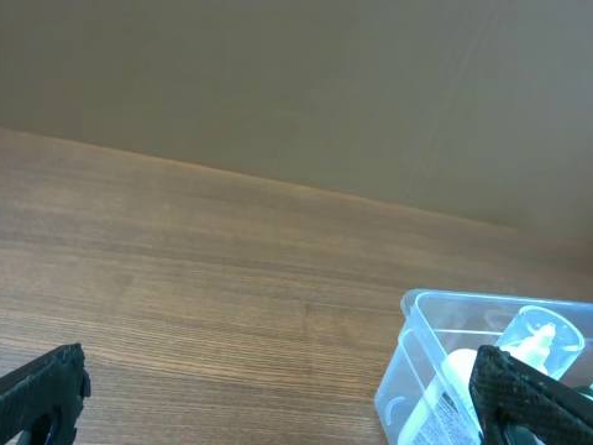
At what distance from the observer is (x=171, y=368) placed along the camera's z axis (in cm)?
28.7

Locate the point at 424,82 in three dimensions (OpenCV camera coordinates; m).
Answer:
(0.176, -0.193, 0.558)

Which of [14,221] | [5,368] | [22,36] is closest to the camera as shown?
[5,368]

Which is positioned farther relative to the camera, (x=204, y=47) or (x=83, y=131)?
(x=83, y=131)

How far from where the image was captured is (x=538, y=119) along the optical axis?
600mm

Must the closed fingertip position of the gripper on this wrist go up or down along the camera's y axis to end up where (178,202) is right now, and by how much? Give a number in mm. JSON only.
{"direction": "up", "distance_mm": 59}

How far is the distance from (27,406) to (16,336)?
0.838 feet

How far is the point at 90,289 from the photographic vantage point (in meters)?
0.331

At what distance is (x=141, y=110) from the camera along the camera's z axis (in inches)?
21.56

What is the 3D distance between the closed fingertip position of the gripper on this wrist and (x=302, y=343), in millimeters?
257

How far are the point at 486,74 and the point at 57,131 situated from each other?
23.81 inches

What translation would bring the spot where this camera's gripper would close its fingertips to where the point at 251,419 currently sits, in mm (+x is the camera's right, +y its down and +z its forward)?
(-26, 99, 174)

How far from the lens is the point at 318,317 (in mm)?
378

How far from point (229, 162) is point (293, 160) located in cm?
9.6

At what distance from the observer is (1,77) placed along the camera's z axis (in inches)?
20.09

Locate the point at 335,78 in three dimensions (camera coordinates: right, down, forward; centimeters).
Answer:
(5.2, -19.5, 54.6)

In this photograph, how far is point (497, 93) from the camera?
1.885ft

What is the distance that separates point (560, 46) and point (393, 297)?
0.418m

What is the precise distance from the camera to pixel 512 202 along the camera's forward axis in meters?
0.672

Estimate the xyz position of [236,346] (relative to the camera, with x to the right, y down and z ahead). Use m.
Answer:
(-0.048, 0.100, 0.321)

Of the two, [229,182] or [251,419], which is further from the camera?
[229,182]

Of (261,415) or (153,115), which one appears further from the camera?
(153,115)

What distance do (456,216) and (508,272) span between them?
149mm

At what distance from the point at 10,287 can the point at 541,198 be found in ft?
2.417

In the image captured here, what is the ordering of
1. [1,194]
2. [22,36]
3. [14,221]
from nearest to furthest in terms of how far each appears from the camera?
[14,221], [1,194], [22,36]

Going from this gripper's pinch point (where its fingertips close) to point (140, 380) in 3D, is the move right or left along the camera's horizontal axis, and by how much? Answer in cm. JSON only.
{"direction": "left", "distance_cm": 10.4}

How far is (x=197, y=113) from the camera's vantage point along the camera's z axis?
556 mm
